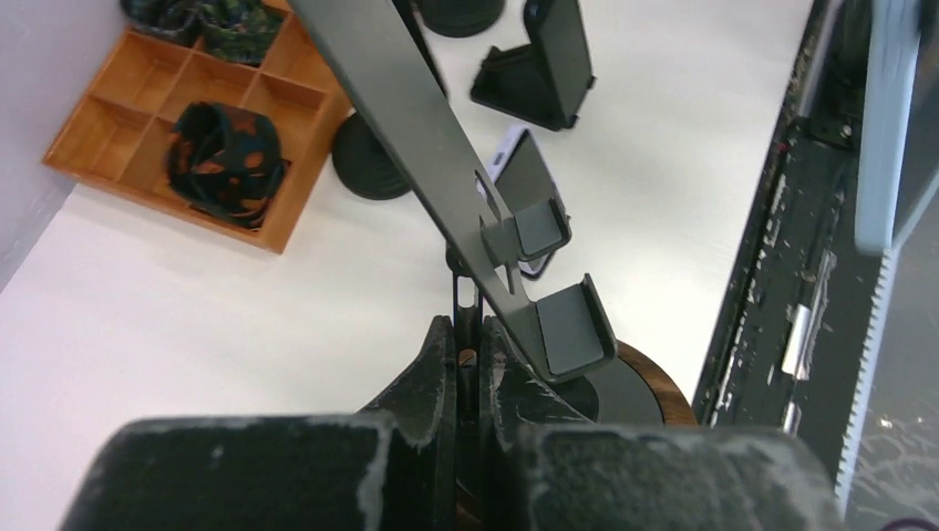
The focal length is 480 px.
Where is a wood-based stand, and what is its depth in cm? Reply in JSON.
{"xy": [157, 76], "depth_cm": 56.1}
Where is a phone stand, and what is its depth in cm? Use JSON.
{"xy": [373, 179], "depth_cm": 51.0}
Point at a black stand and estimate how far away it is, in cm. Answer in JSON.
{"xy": [523, 69], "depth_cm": 51.9}
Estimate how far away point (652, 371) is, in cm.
15.9
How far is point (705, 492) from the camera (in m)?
0.031
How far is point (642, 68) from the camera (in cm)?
54.6
